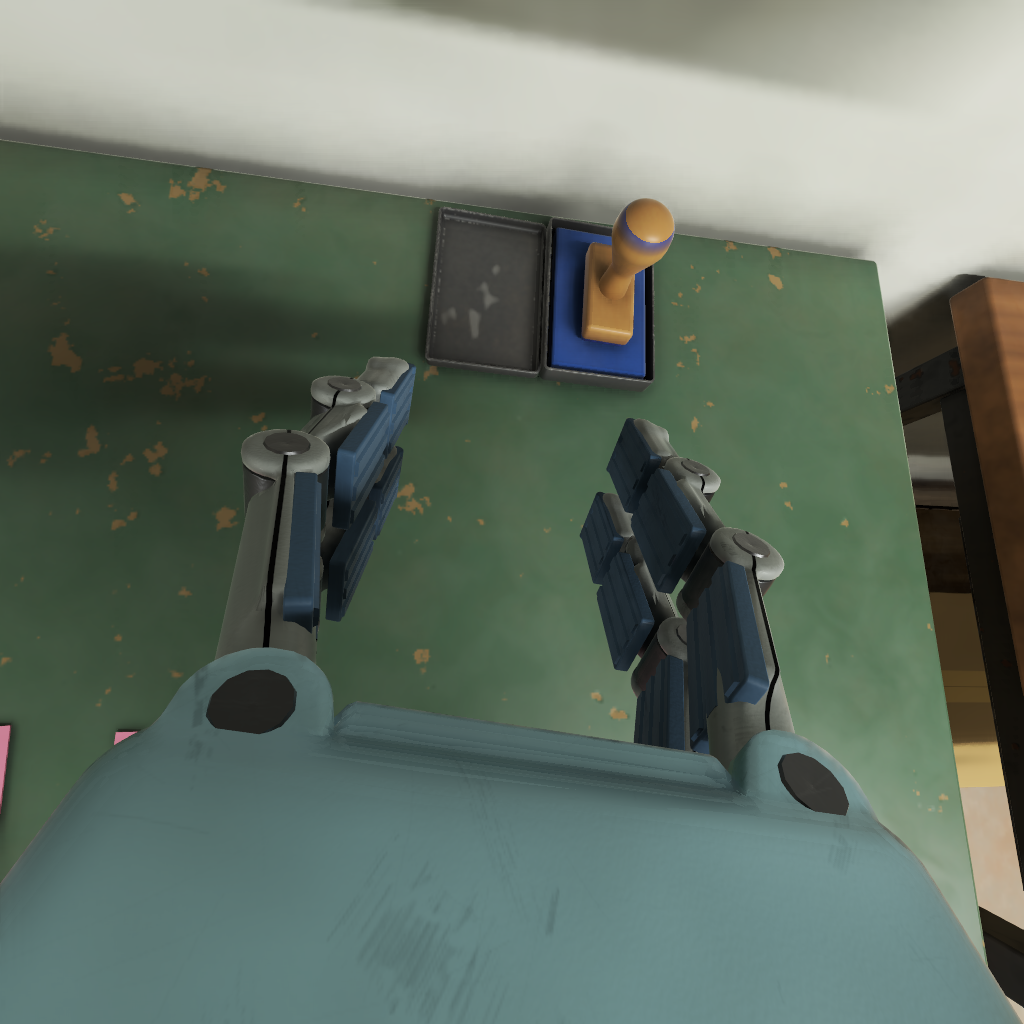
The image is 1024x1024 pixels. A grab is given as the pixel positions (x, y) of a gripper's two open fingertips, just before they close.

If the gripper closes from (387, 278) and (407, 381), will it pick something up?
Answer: No

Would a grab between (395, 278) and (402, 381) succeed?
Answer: No

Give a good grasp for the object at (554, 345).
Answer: [[582, 212], [669, 306]]

